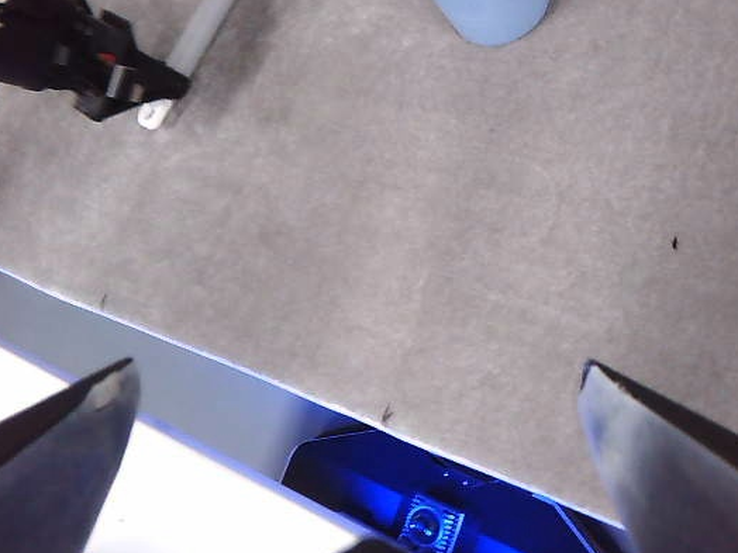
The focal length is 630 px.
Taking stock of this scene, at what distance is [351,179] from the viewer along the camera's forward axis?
0.374 meters

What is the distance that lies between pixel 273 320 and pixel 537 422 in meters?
0.158

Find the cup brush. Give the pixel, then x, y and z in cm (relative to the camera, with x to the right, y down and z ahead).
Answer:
(213, 9), at (-11.1, -19.2, 44.8)

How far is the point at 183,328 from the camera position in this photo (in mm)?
397

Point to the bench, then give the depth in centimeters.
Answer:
[438,228], 34.4 centimeters

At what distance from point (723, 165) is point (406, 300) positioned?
164 millimetres

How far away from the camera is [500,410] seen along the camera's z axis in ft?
1.012

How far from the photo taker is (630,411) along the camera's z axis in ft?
0.374

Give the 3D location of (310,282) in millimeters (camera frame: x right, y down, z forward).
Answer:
(-34, 3, 368)

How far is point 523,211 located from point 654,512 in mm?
232

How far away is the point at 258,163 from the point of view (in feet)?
1.328

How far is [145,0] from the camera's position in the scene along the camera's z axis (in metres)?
0.488

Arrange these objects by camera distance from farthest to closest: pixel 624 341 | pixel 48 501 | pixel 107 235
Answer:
pixel 107 235
pixel 624 341
pixel 48 501

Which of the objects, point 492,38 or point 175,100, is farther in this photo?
point 175,100

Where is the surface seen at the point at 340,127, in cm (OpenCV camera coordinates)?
(-1.8, -9.2, 38.7)

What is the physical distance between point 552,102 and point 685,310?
126 millimetres

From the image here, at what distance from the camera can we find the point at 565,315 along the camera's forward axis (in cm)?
30.7

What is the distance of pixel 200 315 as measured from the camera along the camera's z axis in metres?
0.393

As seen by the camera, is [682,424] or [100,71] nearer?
[682,424]
